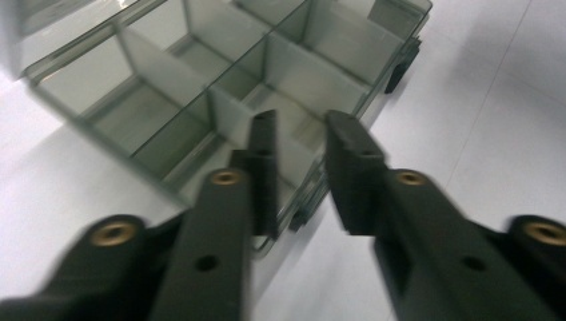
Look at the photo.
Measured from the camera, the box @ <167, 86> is 16 cm away.
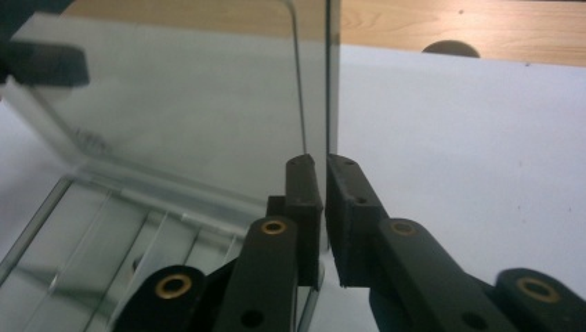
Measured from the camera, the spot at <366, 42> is 30 cm away.
